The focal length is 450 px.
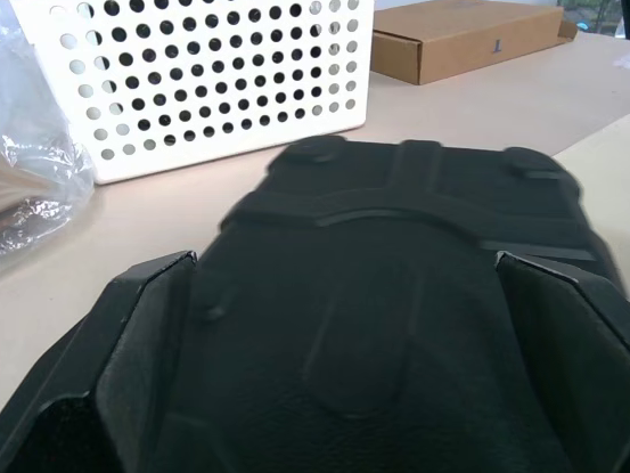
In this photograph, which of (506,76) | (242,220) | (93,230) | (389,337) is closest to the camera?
(389,337)

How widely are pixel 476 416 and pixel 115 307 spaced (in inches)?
2.82

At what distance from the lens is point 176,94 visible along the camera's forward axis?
12.08 inches

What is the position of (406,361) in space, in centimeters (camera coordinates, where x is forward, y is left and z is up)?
(10.0, -2.0, -2.8)

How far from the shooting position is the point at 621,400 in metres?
0.064

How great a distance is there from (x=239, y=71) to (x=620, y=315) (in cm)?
29.2

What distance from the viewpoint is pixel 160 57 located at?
0.942 ft

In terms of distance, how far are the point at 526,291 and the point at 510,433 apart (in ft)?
0.092

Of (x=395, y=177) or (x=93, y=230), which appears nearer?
(x=395, y=177)

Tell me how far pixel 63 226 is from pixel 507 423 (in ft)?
0.837

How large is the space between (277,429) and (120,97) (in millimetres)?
266

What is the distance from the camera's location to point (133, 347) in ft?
0.217

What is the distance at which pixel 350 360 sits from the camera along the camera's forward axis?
0.102m

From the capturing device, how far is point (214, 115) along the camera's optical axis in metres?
0.320

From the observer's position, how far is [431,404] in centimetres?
9.2

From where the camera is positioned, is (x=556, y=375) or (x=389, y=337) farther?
(x=389, y=337)

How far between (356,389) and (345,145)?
12.1 cm

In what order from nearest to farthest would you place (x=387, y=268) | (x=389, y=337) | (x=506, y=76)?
(x=389, y=337)
(x=387, y=268)
(x=506, y=76)

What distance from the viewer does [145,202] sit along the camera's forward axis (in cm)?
29.6

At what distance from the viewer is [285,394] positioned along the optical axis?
0.096 metres

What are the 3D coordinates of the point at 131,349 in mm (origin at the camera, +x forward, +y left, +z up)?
(65, 27, -17)

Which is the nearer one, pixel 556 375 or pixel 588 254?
pixel 556 375

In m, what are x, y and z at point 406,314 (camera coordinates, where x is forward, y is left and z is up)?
(0.113, -0.023, -0.020)
